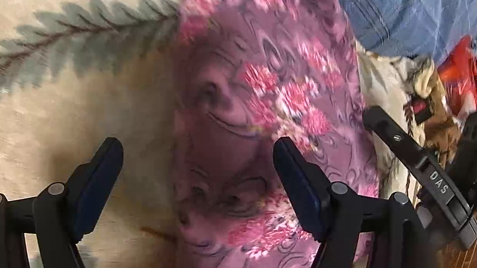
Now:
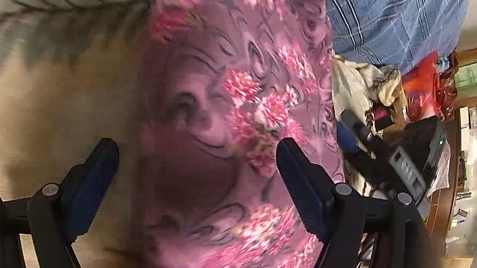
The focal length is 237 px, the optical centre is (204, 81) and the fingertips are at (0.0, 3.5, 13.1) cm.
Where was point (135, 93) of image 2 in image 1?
[171, 90]
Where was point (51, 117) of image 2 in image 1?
[101, 113]
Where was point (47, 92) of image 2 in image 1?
[96, 94]
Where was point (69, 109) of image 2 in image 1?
[116, 106]
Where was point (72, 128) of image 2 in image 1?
[120, 121]
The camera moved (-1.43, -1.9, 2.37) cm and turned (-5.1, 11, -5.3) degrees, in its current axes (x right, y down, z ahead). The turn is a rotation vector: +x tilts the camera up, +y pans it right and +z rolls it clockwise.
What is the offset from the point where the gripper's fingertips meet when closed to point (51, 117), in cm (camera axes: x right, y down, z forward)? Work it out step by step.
In image 1: (101, 113)
Lens distortion: too large to triangulate
Depth: about 11.3 cm
Right of the camera: about -8.7 cm
Down from the camera: about 2.1 cm
Offset = (right, down, depth) - fingertips = (-8.7, 2.1, 11.3) - (0.0, 3.5, 13.1) = (-8.7, -1.4, -1.8) cm
Between the fingers? no
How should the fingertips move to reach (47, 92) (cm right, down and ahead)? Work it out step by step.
In image 1: (96, 94)
Lens distortion: noticeable, but triangulation still works here
Without the rotation = (96, 94) rotated by (5.1, -11, 5.3) degrees = (35, 60)
Disparity in y = 60 - 92 = -32 px
Pixels from centre = 60 - 81 = -21 px
Depth = (focal length * move down - pixels from centre * move ahead) / disparity = (237 * (-1.9) - (-21) * 2.37) / (-32) = (-450.3 - (-49.77)) / (-32) = -400.53 / (-32) = 12.5 cm
Right of the camera: about -9.9 cm
Down from the camera: about 0.7 cm
Offset = (right, down, depth) - fingertips = (-9.9, 0.7, 12.5) - (0.0, 3.5, 13.1) = (-9.9, -2.8, -0.6) cm
Between the fingers? no
